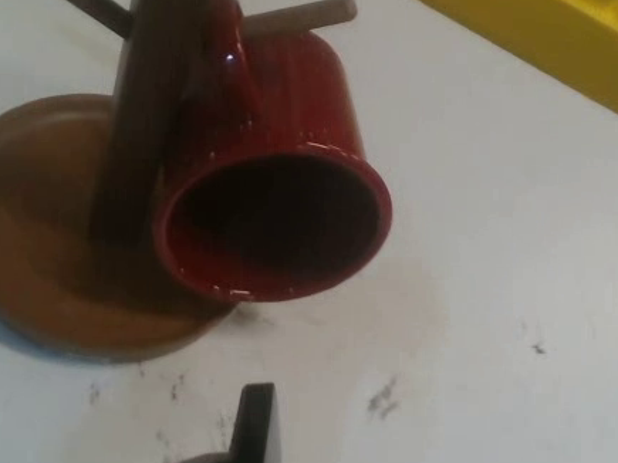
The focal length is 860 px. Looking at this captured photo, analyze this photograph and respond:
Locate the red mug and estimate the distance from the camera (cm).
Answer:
[279,172], 42.0 cm

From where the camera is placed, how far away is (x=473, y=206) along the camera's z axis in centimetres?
51.1

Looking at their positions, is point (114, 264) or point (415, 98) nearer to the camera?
point (114, 264)

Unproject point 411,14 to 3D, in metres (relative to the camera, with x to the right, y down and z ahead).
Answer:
(0.070, -0.149, 0.598)

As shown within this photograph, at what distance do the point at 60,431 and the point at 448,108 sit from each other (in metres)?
0.32

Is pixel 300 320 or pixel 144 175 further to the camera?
pixel 300 320

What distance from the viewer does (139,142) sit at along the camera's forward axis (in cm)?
35.0

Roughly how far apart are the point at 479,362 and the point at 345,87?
166mm

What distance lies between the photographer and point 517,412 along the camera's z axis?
43.5 cm

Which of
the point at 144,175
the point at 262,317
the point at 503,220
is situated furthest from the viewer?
the point at 503,220

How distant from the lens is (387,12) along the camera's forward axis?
1.940 ft

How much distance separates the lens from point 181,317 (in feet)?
1.28

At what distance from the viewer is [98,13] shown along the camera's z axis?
30.5 cm

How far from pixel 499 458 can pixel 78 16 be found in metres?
0.33

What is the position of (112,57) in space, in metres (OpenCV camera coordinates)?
(-0.109, -0.097, 0.482)

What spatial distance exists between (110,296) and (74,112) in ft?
0.34

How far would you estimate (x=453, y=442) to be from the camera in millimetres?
412

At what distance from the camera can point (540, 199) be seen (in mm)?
534
